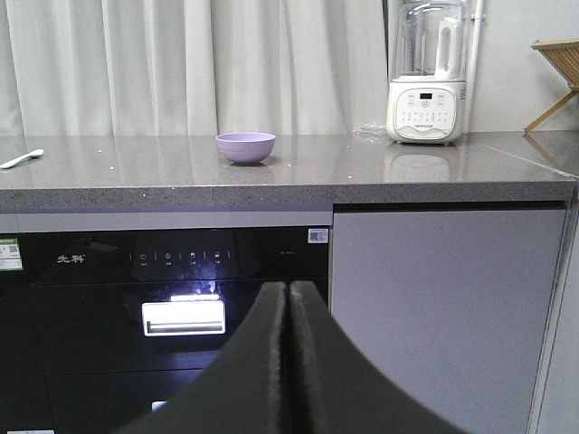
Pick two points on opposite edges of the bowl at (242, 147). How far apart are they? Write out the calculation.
Actual size ≈ 11.8 cm
Endpoints: (218, 147), (272, 147)
Size in the image = 272 - 218 = 54 px
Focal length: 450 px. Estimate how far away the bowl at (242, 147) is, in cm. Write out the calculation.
Depth = focal length × actual size / size in the image = 450 × 11.8 / 54 = 98.3 cm
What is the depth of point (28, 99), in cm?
138.3
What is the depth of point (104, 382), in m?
0.958
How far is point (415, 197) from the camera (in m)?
0.848
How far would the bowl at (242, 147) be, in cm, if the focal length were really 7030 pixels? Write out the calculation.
Depth = focal length × actual size / size in the image = 7030 × 11.8 / 54 = 1536.2 cm
